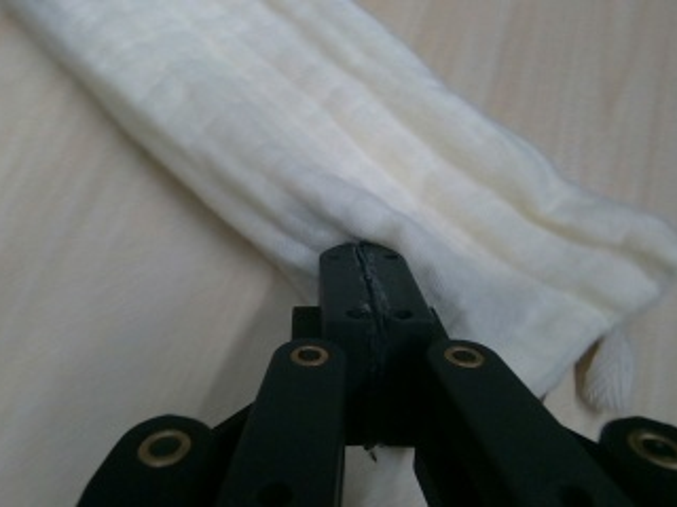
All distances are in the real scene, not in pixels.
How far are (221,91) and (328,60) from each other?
0.032m

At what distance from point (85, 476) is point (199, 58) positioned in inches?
4.04

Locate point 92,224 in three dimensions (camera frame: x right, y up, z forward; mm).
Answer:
(-62, 7, 113)

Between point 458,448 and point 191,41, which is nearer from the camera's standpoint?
point 458,448

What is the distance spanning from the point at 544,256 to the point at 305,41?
8.5 cm

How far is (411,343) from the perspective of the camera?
3.10 inches

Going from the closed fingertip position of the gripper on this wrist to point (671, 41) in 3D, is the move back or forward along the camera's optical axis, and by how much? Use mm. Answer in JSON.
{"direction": "forward", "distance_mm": 60}

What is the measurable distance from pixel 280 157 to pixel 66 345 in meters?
0.066

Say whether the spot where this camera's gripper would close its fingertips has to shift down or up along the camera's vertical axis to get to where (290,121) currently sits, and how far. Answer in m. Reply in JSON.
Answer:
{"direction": "up", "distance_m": 0.040}

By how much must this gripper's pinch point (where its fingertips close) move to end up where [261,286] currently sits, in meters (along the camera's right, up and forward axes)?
(-0.024, -0.002, 0.000)

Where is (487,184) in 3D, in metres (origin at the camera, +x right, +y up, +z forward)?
(0.037, 0.017, 0.117)

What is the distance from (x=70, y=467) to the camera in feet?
0.308

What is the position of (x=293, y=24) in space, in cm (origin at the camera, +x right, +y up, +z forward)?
(-1.3, 6.5, 12.9)

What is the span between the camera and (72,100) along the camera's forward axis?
123mm

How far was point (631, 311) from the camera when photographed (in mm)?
111

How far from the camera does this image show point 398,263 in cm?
9.6

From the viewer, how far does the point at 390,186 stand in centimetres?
11.3

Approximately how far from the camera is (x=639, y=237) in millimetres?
113

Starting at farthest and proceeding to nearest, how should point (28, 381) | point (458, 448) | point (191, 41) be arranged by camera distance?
point (191, 41) → point (28, 381) → point (458, 448)

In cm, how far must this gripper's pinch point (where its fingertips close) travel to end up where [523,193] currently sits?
4.6

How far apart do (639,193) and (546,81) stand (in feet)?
0.153

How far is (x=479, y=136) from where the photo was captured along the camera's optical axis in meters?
0.120

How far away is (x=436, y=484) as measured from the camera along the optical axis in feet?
0.233

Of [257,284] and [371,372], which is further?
[257,284]

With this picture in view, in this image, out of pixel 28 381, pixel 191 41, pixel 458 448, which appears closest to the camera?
pixel 458 448

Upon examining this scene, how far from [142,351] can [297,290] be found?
0.133 ft

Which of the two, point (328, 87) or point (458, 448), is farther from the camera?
point (328, 87)
